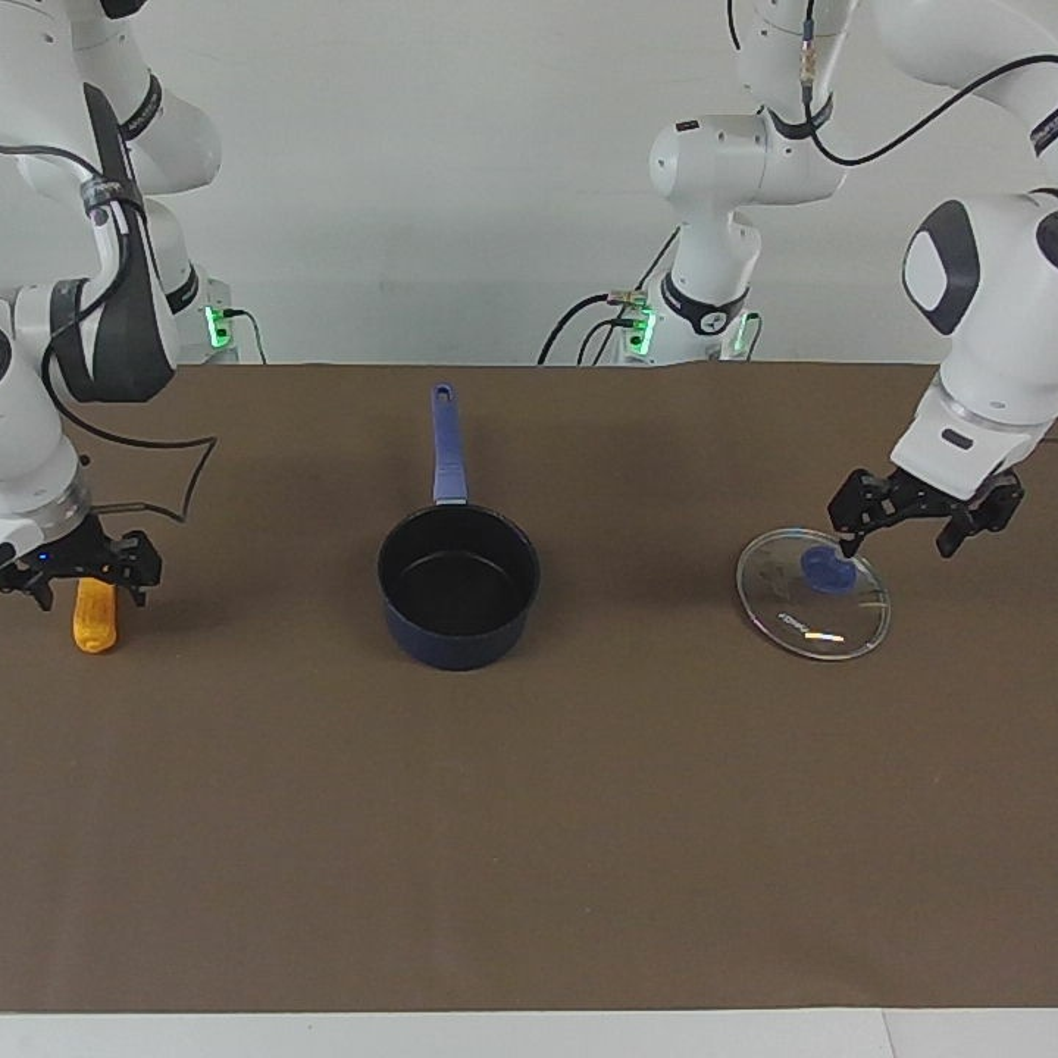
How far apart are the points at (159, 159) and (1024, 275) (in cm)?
92.0
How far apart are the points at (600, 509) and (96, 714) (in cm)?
62.1
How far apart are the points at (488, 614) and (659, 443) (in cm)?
35.3
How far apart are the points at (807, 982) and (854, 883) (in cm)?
10.9
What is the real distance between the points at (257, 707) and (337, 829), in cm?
15.5
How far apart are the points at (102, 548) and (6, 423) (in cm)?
19.7
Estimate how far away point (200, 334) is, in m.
1.363
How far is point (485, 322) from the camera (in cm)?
202.3
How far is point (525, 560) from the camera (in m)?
1.012
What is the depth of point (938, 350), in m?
0.704
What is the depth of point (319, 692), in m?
0.952
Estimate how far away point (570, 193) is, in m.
1.759
